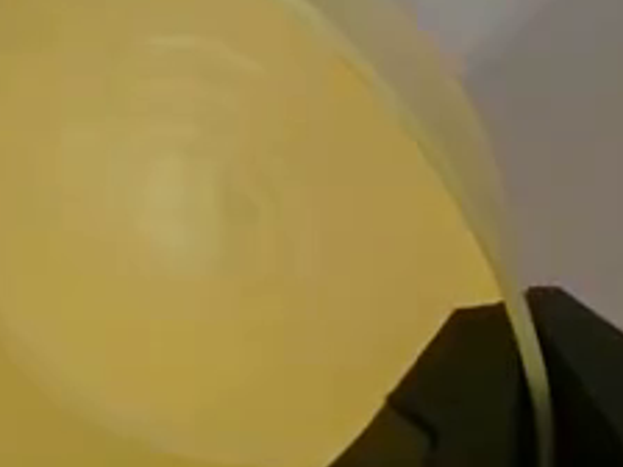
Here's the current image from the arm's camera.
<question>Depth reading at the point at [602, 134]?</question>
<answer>10.8 inches</answer>
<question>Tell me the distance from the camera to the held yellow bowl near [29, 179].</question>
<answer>6.0 inches</answer>
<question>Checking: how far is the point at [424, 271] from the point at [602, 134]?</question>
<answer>6.5 inches</answer>
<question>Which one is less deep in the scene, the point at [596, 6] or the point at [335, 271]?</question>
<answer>the point at [335, 271]</answer>
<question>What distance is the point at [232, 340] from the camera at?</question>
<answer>6.0 inches</answer>
